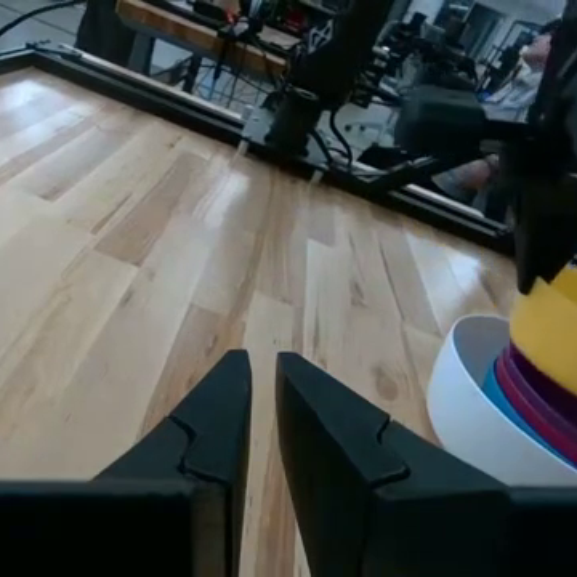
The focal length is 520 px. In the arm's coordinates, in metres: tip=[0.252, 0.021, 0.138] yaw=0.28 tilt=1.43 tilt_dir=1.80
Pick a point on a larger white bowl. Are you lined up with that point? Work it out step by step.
Larger white bowl: at (483, 439)
Where the gripper would land if lowered straight down: below the image
Offset right in the image ≈ 0.177 m
Offset up in the image ≈ 0.128 m
Image right, in the arm's axes = (cos(yaw), sin(yaw)) = (cos(0.28), sin(0.28)) = (0.961, 0.276)
Image up, in the arm's axes = (-sin(yaw), cos(yaw)) = (-0.276, 0.961)
Move = offset right * image right + offset up * image up = 0.177 * (0.961, 0.276) + 0.128 * (-0.276, 0.961) = (0.135, 0.172) m
New position = tip + move = (0.252, 0.021) + (0.135, 0.172) = (0.387, 0.193) m
Length of the move = sqrt(0.135^2 + 0.172^2) = 0.219 m
Lined up (within 0.02 m)? 0.219 >= 0.02, so no
